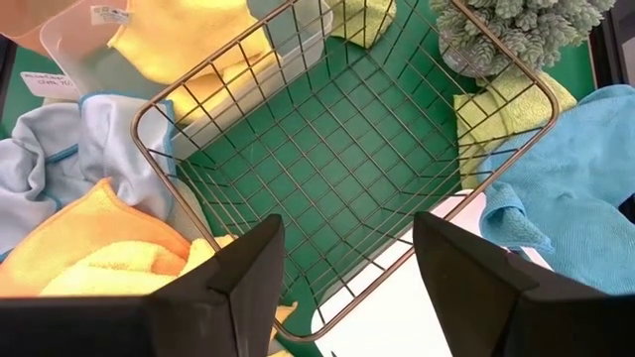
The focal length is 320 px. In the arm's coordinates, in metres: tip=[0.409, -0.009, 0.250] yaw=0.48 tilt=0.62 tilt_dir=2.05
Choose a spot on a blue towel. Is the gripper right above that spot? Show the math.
Blue towel: pixel (557, 196)
Spot straight below the gripper: (326, 255)
Error right in the picture ≈ 0.237 m
Error up in the picture ≈ 0.057 m
Picture right, in the arm's axes = (cos(yaw), sin(yaw)) = (cos(0.48), sin(0.48)) = (0.887, 0.462)
Picture up, in the arm's axes = (-sin(yaw), cos(yaw)) = (-0.462, 0.887)
Move = error right × picture right + error up × picture up = 0.237 × (0.887, 0.462) + 0.057 × (-0.462, 0.887) = (0.184, 0.160) m
New position = tip + move = (0.409, -0.009) + (0.184, 0.160) = (0.593, 0.151) m
Length of the move = √(0.184² + 0.160²) = 0.244 m
Lined up (within 0.02 m)? 0.244 ≥ 0.02, so no
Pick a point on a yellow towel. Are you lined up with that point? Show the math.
Yellow towel: pixel (526, 113)
Spot straight below the gripper: (326, 255)
Error right in the picture ≈ 0.215 m
Error up in the picture ≈ 0.146 m
Picture right, in the arm's axes = (cos(yaw), sin(yaw)) = (cos(0.48), sin(0.48)) = (0.887, 0.462)
Picture up, in the arm's axes = (-sin(yaw), cos(yaw)) = (-0.462, 0.887)
Move = error right × picture right + error up × picture up = 0.215 × (0.887, 0.462) + 0.146 × (-0.462, 0.887) = (0.123, 0.229) m
New position = tip + move = (0.409, -0.009) + (0.123, 0.229) = (0.532, 0.220) m
Length of the move = √(0.123² + 0.229²) = 0.260 m
Lined up (within 0.02 m)? 0.260 ≥ 0.02, so no
